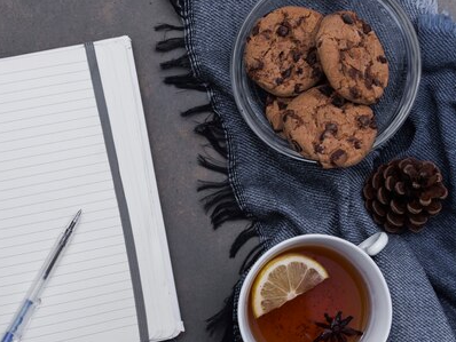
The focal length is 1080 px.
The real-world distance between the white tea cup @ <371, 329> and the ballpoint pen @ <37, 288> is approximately 8.6 inches.
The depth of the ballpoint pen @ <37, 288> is 28.2 inches.
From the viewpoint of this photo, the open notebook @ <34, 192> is 28.3 inches away.
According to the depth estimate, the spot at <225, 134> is 28.9 inches from the camera.
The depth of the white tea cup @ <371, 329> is 27.0 inches.
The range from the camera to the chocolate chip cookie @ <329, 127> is 27.1 inches.
